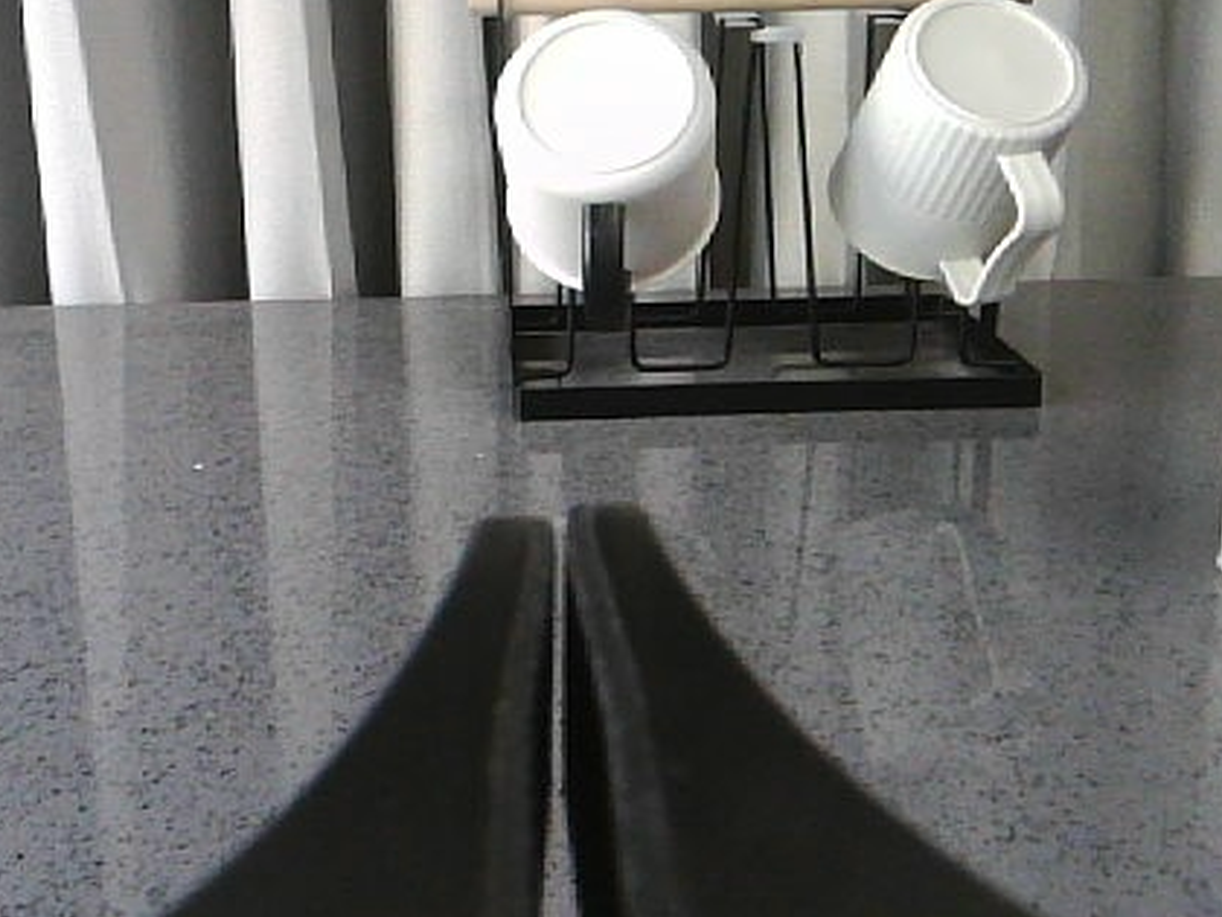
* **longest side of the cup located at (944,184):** 11.8 centimeters
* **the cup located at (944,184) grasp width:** 8.4 centimeters
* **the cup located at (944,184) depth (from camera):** 56.1 centimeters
